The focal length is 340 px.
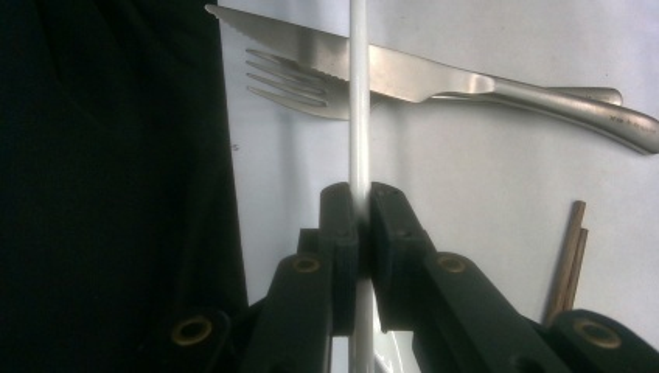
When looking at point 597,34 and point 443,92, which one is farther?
point 597,34

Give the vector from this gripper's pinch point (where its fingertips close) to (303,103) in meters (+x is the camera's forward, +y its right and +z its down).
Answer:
(0.036, -0.020, -0.045)

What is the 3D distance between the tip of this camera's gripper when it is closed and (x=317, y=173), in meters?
0.047

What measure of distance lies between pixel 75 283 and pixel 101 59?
109mm

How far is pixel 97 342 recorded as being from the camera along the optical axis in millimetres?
161

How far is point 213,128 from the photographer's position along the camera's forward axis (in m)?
0.162

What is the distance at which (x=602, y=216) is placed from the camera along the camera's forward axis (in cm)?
17.1

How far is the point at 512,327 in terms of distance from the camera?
53mm

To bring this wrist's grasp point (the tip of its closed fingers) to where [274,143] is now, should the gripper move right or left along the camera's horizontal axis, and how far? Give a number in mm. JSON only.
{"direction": "left", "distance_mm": 34}

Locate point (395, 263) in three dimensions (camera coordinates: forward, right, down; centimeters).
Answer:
(7.5, 1.5, 1.7)

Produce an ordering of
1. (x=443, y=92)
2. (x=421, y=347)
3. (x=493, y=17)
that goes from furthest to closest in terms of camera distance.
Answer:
1. (x=493, y=17)
2. (x=443, y=92)
3. (x=421, y=347)

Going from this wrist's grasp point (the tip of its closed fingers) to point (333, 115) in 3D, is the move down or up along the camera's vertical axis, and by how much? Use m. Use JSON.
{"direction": "up", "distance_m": 0.041}

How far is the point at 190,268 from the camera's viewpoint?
0.574ft

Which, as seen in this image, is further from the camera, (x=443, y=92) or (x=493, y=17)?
(x=493, y=17)

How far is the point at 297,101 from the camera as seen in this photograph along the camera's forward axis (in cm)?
14.6

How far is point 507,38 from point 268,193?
14.6 cm

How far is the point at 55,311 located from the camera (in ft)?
0.497

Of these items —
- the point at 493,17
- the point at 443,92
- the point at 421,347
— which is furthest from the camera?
the point at 493,17

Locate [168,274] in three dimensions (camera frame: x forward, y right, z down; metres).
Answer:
(0.174, -0.083, 0.045)

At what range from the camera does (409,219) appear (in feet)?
0.267

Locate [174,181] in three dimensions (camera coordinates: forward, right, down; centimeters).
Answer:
(17.2, -7.8, -0.3)

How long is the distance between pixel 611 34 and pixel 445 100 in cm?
10.5

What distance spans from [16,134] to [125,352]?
113 mm

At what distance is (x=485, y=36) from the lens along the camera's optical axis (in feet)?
0.566

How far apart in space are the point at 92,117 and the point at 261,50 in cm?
9.1

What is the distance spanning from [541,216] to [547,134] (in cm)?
4.2
